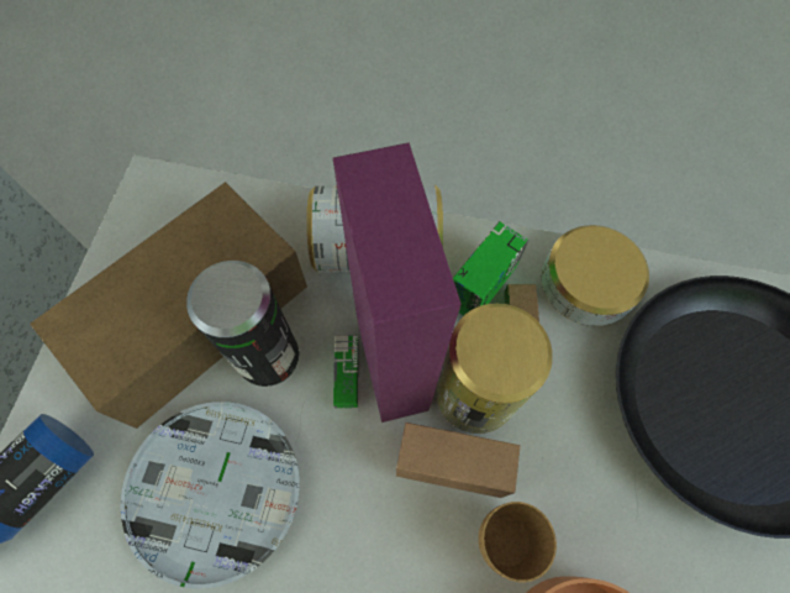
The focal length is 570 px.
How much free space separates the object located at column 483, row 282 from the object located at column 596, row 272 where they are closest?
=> About 22 mm
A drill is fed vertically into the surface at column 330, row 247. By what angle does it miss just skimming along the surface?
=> About 36°
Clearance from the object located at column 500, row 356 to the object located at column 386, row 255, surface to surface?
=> About 8 mm
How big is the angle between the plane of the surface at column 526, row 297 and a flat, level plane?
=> About 0°
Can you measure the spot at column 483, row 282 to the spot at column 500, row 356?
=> About 107 mm
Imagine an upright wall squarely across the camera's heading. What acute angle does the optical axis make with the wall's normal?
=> About 67°
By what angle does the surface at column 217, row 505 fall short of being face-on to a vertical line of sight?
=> About 0°
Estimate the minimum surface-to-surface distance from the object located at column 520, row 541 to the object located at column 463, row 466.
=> About 6 mm
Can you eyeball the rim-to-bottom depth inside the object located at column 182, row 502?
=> About 8 mm
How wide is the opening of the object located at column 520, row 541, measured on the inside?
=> About 47 mm
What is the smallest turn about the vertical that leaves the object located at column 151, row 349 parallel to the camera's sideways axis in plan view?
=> About 44°
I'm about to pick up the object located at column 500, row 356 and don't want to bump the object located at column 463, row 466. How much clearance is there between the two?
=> About 11 mm
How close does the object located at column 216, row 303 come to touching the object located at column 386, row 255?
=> About 54 mm
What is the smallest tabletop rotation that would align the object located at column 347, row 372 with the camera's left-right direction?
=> About 89°
